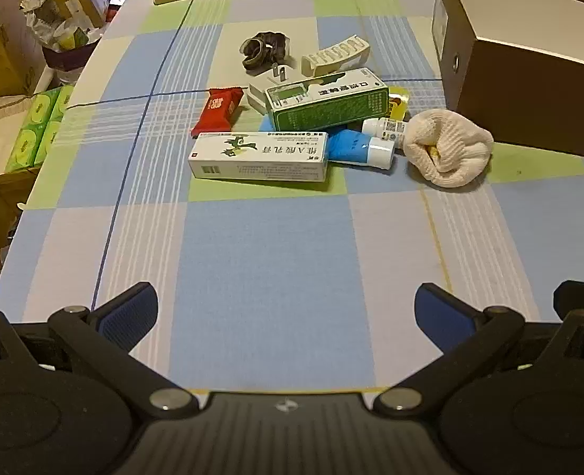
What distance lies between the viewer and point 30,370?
0.061 meters

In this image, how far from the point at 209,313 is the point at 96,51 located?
0.486 metres

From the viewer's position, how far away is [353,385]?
0.875 ft

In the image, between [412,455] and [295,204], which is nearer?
[412,455]

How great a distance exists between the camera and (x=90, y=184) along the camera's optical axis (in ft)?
1.241

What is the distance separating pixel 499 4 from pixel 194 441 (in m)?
0.632

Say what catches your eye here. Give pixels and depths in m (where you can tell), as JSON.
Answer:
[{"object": "blue tube", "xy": [358, 149], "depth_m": 0.359}, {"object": "empty brown box", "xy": [562, 92], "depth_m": 0.312}, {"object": "green box", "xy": [328, 99], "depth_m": 0.349}, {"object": "red packet", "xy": [218, 111], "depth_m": 0.398}, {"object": "dark hair tie", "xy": [264, 48]}, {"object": "table", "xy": [266, 277], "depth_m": 0.317}]

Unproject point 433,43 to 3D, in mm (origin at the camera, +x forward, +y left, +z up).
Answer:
(502, -210, 280)

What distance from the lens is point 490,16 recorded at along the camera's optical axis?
1.550ft

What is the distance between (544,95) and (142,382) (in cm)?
41.7

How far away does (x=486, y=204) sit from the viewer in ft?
1.132

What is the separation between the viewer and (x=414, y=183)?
36.3 centimetres

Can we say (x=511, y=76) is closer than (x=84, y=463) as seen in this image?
No

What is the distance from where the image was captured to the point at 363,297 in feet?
0.999

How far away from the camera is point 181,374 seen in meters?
0.274

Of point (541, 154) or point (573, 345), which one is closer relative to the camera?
point (573, 345)

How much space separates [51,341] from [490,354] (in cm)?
10.2

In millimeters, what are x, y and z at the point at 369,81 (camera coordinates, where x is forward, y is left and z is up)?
(366, -78, 154)
